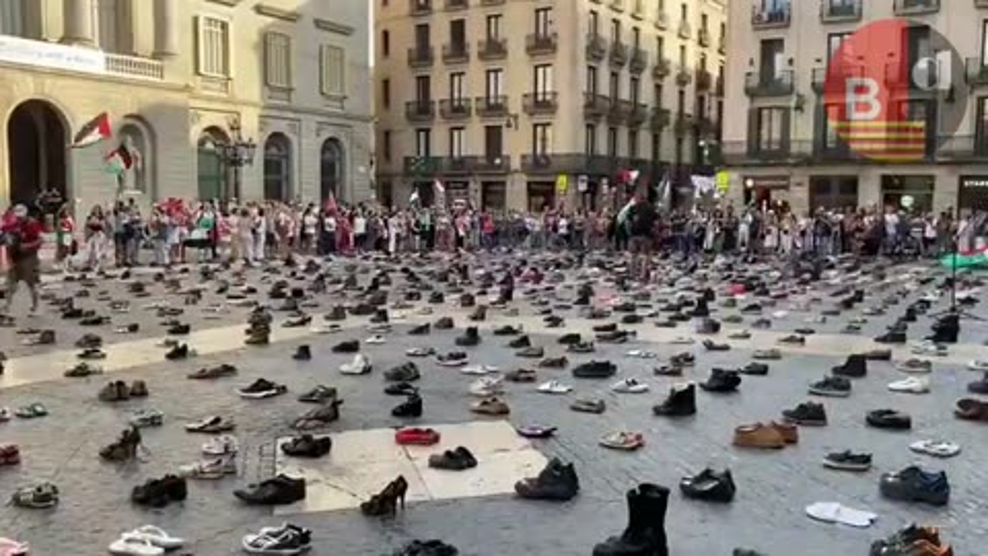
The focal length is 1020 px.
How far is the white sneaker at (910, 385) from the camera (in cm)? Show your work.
Edges: (887, 384), (929, 384)
True size across the view ≈ 37.5 cm
Size in the image = 929 − 887 = 42 px
Depth = focal length × true size / size in the image = 1020 × 37.5 / 42 = 910.7 cm
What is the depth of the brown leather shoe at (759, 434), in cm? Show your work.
Edges: (732, 435), (785, 437)
True size across the view ≈ 37.0 cm
Size in the image = √((785 − 732)² + (437 − 435)²) = 53 px
Depth = focal length × true size / size in the image = 1020 × 37.0 / 53 = 712.1 cm
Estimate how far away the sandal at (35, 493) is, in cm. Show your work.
Edges: (11, 495), (59, 495)
True size across the view ≈ 27.1 cm
Size in the image = 59 − 11 = 48 px
Depth = focal length × true size / size in the image = 1020 × 27.1 / 48 = 575.9 cm
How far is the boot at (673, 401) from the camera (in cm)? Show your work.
Edges: (652, 409), (696, 409)
True size across the view ≈ 35.6 cm
Size in the image = 696 − 652 = 44 px
Depth = focal length × true size / size in the image = 1020 × 35.6 / 44 = 825.3 cm
